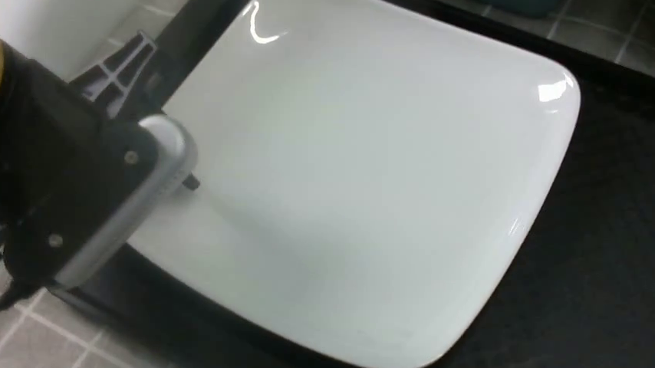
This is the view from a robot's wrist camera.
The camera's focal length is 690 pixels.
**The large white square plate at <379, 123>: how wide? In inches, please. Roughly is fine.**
Best guess: 10 inches.

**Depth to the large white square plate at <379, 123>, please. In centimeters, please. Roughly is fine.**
Its depth is about 45 centimeters.

